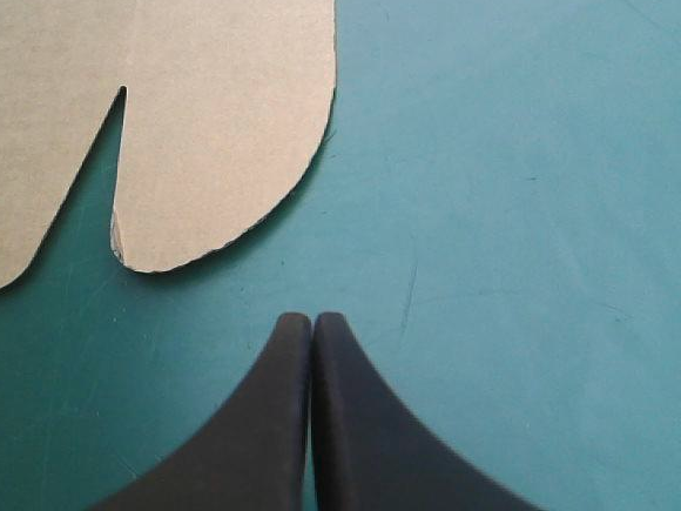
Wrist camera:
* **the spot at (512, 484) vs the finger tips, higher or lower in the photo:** Lower
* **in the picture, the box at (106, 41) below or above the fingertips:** Above
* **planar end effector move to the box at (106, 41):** Left by 10 centimeters and up by 5 centimeters
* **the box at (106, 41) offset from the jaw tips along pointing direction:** 19 centimeters
